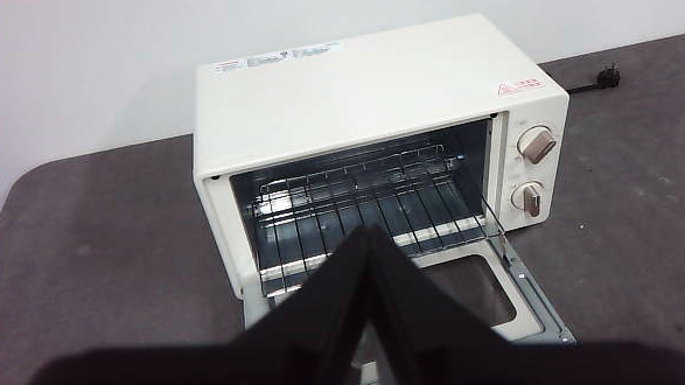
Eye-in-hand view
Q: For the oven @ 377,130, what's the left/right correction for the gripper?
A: 0.8 cm to the right
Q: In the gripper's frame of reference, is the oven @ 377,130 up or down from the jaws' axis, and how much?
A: 9.2 cm down
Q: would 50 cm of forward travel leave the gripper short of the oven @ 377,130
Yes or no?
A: no
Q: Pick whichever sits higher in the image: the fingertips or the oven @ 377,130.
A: the oven @ 377,130
